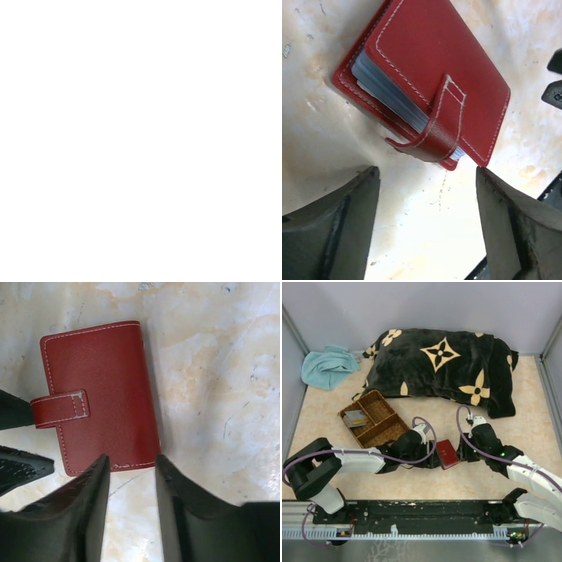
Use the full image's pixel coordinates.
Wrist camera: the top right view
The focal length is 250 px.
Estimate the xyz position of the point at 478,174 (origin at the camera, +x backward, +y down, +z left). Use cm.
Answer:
(-14.1, 1.9, -3.2)

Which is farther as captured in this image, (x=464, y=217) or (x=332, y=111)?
(x=464, y=217)

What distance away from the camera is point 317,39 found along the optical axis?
124 millimetres

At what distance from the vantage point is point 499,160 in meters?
0.222

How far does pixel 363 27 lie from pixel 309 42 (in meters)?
0.030

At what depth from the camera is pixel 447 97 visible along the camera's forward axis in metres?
0.130

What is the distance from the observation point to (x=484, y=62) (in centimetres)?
15.9

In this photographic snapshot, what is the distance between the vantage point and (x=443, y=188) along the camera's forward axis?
0.189 m

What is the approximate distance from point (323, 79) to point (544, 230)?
11.7 centimetres

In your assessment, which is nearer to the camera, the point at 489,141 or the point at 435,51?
the point at 435,51

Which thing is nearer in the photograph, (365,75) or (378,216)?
(365,75)

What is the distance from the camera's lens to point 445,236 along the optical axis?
200mm

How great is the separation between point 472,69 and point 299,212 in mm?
117

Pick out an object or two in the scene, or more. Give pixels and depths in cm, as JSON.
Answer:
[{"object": "strap", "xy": [441, 125], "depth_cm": 12.3}, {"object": "cards", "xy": [388, 97], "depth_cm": 13.2}]

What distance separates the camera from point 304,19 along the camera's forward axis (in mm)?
119

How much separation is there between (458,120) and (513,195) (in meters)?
0.050

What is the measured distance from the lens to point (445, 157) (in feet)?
0.428

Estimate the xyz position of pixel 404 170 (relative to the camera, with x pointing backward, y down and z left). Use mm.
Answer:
(-166, 20, 11)
